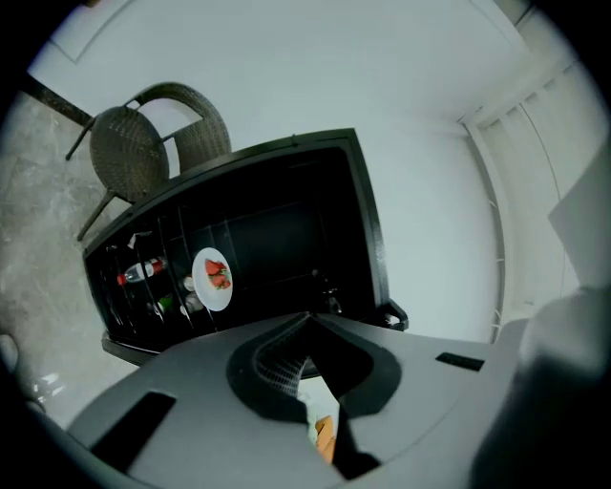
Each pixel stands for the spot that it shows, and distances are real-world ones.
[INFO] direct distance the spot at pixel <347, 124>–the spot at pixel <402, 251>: 83.7 centimetres
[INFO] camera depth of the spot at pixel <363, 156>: 21.5 centimetres
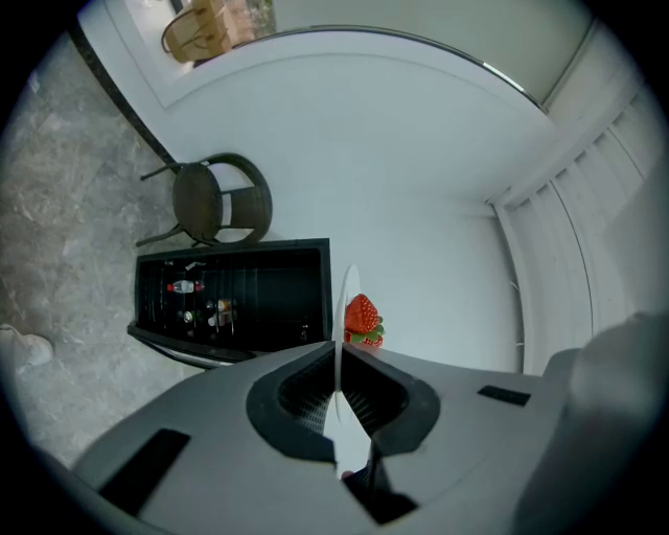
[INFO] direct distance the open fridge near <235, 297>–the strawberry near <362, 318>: 83.7 centimetres
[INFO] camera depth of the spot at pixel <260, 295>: 75.9 centimetres
